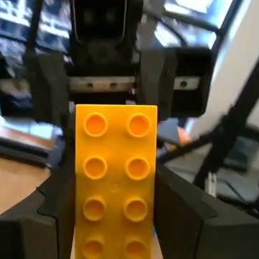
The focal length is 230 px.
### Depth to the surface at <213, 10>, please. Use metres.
Around 3.239 m.

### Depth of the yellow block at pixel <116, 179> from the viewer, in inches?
Maybe 3.6 in.

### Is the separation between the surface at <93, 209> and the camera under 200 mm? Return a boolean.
True

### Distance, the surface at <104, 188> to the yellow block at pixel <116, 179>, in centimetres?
About 0.6 cm apart.

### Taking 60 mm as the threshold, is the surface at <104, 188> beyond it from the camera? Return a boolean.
True

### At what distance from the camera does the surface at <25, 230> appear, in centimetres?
It's about 3.8 cm away.

